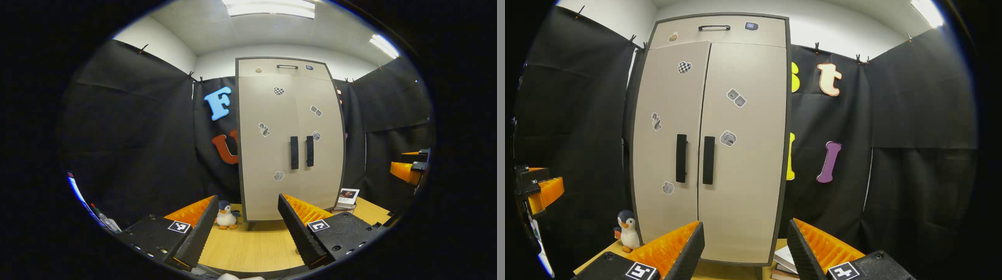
### Please tell me the depth of the surface at (698, 188) as seen from the camera. I need it in mm. Tell me briefly.
Maybe 518 mm.

### How much is the distance from the surface at (858, 169) to the surface at (621, 207), in mm? Tell me briefly.
About 1663 mm apart.

### Who's farther from the camera here, the surface at (621, 207) or the surface at (657, 265)? Tell me briefly.
The surface at (621, 207), by depth.

### I want to know how far the surface at (667, 144) is from the camera. I need it in mm. Tell me briefly.
Roughly 525 mm from the viewpoint.

### i need the depth for the surface at (858, 169)
I need it in mm. Tell me briefly.
1080 mm or so.

### distance camera the surface at (772, 26)
I need it in mm. Tell me briefly.
Estimated at 555 mm.

### What is the true 3D distance from the surface at (667, 144) to the surface at (746, 224), in mm? Tell me briefly.
I'd say 368 mm.

